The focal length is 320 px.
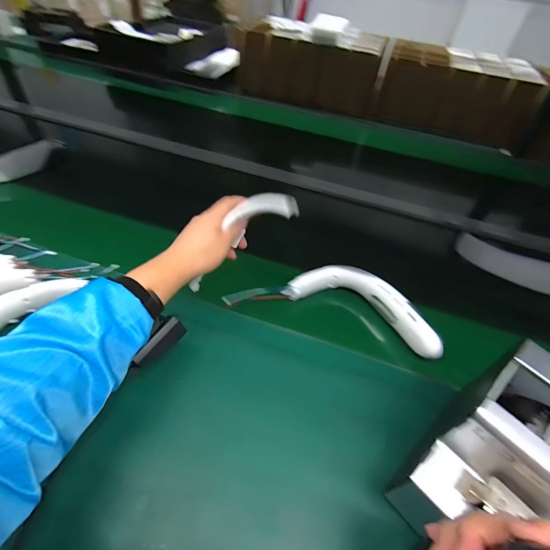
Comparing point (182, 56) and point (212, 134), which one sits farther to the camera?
point (212, 134)

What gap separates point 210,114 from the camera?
1.341 metres

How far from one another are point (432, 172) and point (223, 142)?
33.65 inches

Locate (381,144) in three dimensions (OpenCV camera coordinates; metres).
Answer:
(0.392, -0.478, 1.188)

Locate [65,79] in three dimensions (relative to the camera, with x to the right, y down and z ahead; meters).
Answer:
(-0.931, -0.869, 1.439)

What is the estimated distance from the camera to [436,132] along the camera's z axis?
3.588ft

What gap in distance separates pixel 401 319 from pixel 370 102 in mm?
922

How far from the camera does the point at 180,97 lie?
131.1 cm

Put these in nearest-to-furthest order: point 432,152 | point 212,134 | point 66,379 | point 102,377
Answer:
1. point 66,379
2. point 102,377
3. point 432,152
4. point 212,134

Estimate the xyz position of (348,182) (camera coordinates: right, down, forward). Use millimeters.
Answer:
(290, -367, 1278)

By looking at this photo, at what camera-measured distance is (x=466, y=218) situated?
1.196 m

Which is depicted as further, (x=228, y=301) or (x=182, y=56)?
(x=182, y=56)

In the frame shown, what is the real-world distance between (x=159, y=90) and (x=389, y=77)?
89.0 cm

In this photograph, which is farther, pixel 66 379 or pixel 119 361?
pixel 119 361

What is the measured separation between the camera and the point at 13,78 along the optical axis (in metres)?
1.422

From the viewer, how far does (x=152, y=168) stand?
3.275ft

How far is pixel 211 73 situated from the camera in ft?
3.770

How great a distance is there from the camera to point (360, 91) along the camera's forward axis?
109.4cm

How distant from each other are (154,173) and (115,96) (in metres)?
0.615

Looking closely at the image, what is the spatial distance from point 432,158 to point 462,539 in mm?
1186

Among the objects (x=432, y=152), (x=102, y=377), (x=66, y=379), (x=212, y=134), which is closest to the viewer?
(x=66, y=379)

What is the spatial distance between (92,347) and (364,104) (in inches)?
45.80

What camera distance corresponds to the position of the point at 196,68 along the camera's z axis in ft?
3.849
